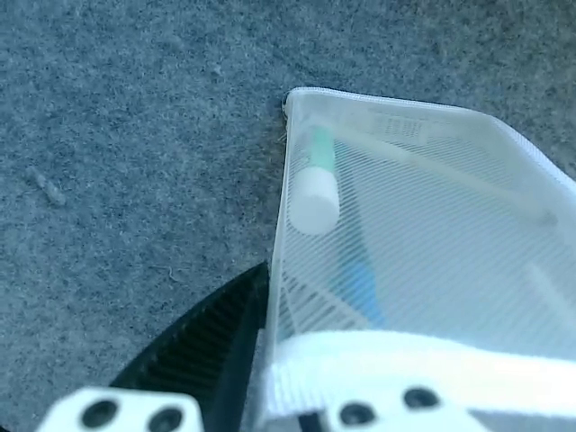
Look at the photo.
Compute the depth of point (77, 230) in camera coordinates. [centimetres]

Roughly 24.5 cm.

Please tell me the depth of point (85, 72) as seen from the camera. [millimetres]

227 mm from the camera.

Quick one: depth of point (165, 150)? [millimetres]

Roughly 237 mm.

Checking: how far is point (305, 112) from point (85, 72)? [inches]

They're about 4.9 in apart.

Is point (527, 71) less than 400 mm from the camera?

Yep

